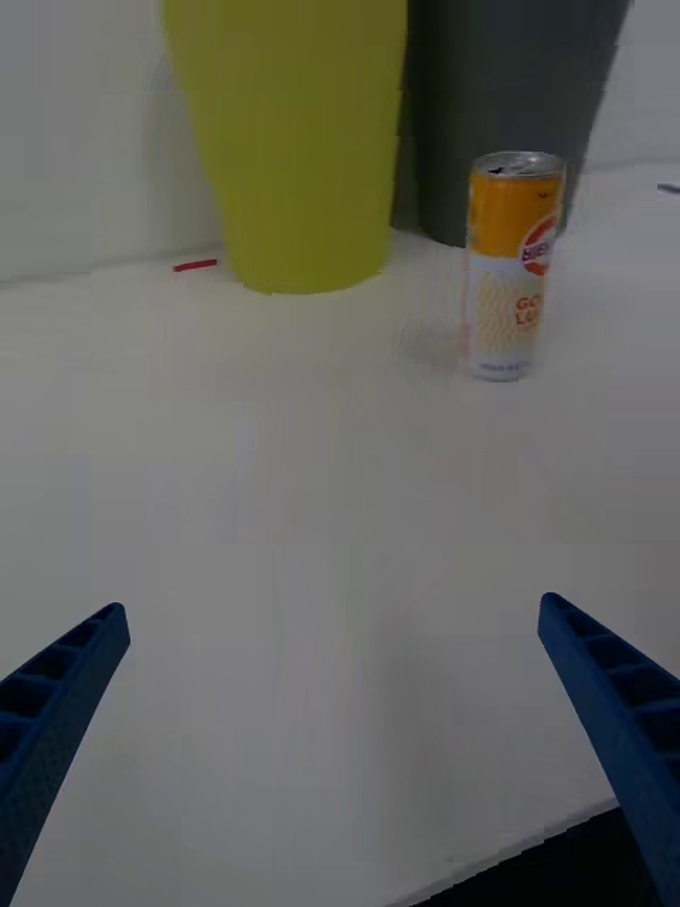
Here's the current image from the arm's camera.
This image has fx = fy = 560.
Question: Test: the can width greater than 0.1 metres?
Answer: nope

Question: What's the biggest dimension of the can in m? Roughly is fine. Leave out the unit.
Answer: 0.14

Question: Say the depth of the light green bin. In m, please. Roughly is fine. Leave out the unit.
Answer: 0.42

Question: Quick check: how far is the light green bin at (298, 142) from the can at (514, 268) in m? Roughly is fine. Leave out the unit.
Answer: 0.21

